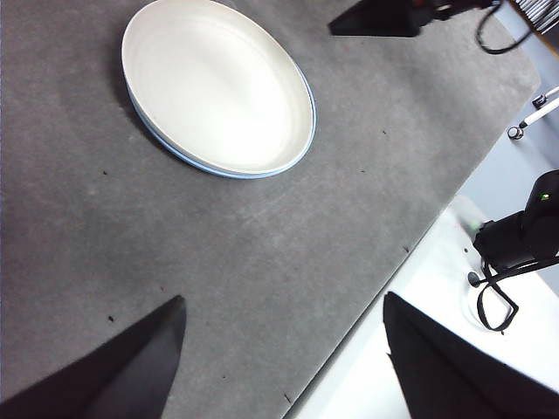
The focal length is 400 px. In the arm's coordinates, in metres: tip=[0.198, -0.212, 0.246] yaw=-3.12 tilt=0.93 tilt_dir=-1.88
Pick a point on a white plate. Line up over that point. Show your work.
White plate: at (217, 83)
Spot straight below the gripper: (171, 379)
Error right in the image ≈ 0.008 m
Error up in the image ≈ 0.296 m
Image right, in the arm's axes = (cos(yaw), sin(yaw)) = (cos(-3.12), sin(-3.12)) = (-1.000, -0.022)
Image up, in the arm's axes = (-sin(yaw), cos(yaw)) = (0.022, -1.000)
Move = error right × image right + error up × image up = 0.008 × (-1.000, -0.022) + 0.296 × (0.022, -1.000) = (-0.001, -0.296) m
New position = tip + move = (0.198, -0.212) + (-0.001, -0.296) = (0.197, -0.508) m
Distance to move = √((-0.001)² + (-0.296)²) = 0.296 m
Lined up before moving (within 0.02 m)? 0.296 ≥ 0.02, so no
